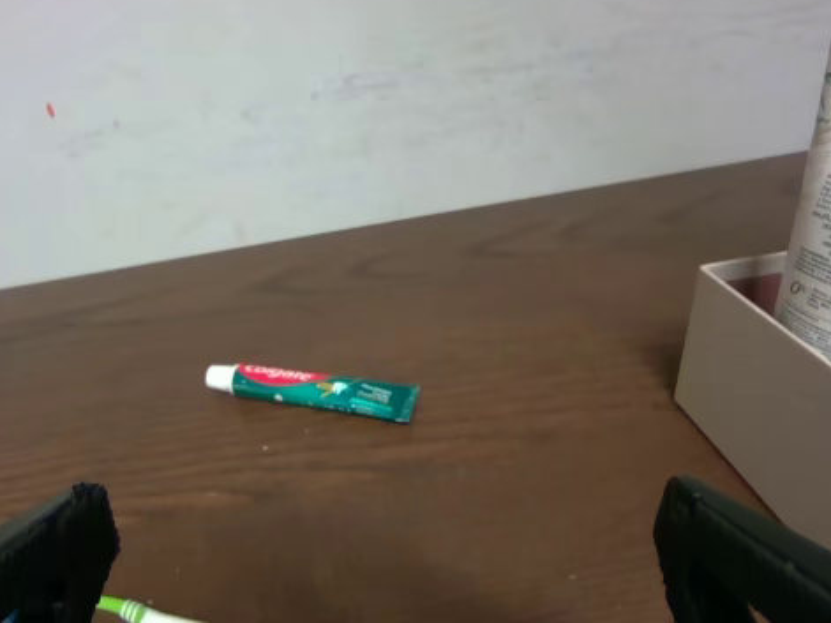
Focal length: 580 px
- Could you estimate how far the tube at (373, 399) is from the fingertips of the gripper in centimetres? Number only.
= 27.1
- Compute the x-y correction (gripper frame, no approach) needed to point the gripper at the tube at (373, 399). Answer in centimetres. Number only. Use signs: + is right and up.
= 0.1, -14.1
